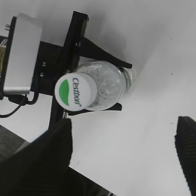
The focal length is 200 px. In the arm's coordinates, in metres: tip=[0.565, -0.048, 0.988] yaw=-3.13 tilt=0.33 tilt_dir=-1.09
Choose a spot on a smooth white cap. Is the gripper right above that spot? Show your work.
Smooth white cap: at (74, 92)
Spot straight below the gripper: (142, 88)
Error right in the picture ≈ -0.045 m
Error up in the picture ≈ 0.019 m (measured parallel to the ground, though from here the point appears below the landing spot)
Picture right, in the arm's axes = (cos(yaw), sin(yaw)) = (cos(-3.13), sin(-3.13)) = (-1.000, -0.012)
Picture up, in the arm's axes = (-sin(yaw), cos(yaw)) = (0.012, -1.000)
Move = error right * picture right + error up * picture up = -0.045 * (-1.000, -0.012) + 0.019 * (0.012, -1.000) = (0.045, -0.018) m
Target = tip + move = (0.565, -0.048) + (0.045, -0.018) = (0.610, -0.066) m
Length of the move = sqrt(0.045^2 + (-0.018)^2) = 0.048 m
Lined up (within 0.02 m)? 0.048 >= 0.02, so no
